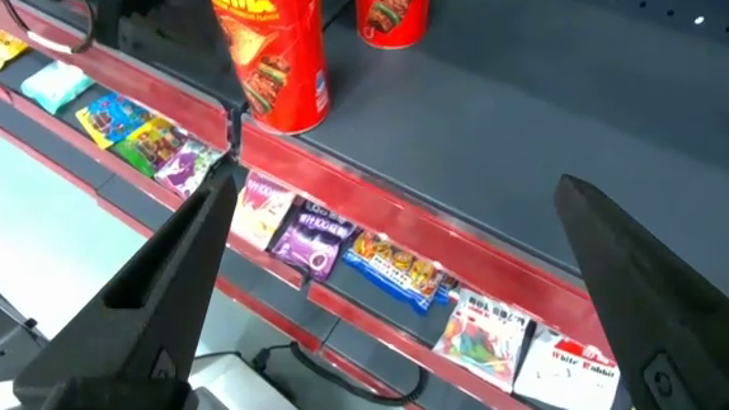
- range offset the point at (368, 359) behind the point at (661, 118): 67 centimeters.
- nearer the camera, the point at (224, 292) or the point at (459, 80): The point at (459, 80).
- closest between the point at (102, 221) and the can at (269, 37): The can at (269, 37).
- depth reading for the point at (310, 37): 27 centimeters.
